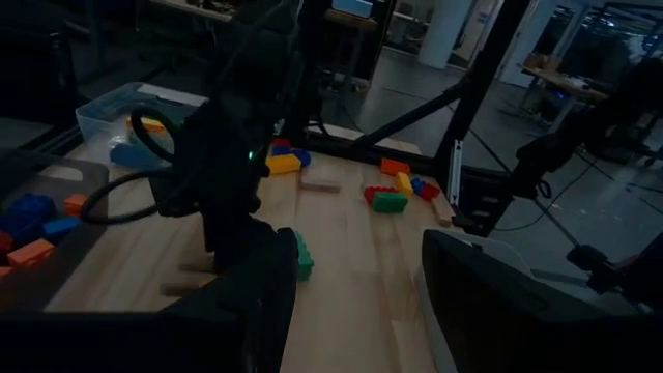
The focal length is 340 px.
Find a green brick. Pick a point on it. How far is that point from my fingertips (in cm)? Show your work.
Where the fingertips would meet: at (364, 248), depth: about 11.0 cm
Green brick: at (390, 202), depth: about 63.2 cm
Forward = object depth - fingertip depth = 63.2 - 11.0 = 52.2 cm
Right of the fingertips: about 9.6 cm
Down from the fingertips: about 0.6 cm
Straight-line distance = sqrt(forward^2 + right^2 + down^2) = sqrt(52.2^2 + 9.6^2 + 0.6^2) = 53.1 cm
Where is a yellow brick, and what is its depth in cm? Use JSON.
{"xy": [282, 164], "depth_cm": 65.8}
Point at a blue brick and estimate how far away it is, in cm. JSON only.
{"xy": [56, 228], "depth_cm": 37.5}
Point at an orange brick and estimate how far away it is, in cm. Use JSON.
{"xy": [35, 252], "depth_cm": 34.3}
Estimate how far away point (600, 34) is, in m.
4.67
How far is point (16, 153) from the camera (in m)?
0.40
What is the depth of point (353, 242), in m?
0.54
